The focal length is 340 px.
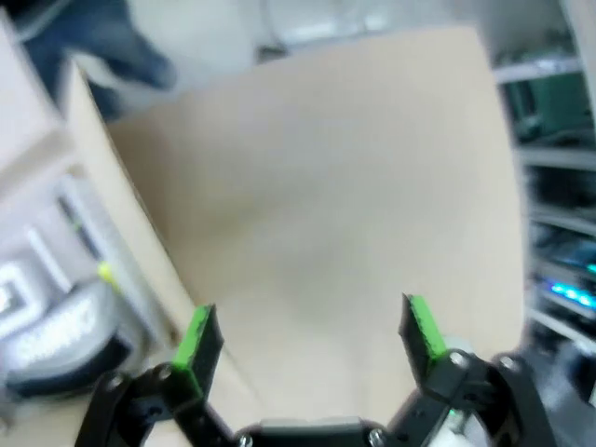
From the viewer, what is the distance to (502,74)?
3.567 feet

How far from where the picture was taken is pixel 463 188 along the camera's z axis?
44.4 cm

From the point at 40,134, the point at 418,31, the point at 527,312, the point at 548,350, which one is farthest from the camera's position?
the point at 548,350

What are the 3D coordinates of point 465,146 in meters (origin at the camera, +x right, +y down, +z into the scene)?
(0.236, -0.122, 0.430)

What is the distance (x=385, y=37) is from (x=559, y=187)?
140.3 centimetres

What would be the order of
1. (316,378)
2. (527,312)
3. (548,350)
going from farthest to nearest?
(548,350)
(527,312)
(316,378)

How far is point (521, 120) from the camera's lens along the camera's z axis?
1211 mm

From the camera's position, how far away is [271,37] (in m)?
1.070

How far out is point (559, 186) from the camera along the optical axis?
48.85 inches

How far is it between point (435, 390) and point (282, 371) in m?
0.399

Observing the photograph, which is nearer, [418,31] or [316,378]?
[418,31]

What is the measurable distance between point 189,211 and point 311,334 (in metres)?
0.226

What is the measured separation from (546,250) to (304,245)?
5.238 ft

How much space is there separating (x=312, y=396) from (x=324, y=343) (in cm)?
9.7

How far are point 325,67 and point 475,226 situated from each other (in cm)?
31.3

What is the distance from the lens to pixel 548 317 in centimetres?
134.0

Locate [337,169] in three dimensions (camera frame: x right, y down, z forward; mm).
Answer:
(47, -77, 399)

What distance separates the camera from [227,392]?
17.37 inches

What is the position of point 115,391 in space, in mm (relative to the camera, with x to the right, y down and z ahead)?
(-57, 49, 87)

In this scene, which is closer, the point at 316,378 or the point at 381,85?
the point at 381,85

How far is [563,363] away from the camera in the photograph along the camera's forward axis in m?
1.342

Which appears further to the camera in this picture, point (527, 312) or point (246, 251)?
point (527, 312)

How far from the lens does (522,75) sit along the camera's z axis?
3.297 ft
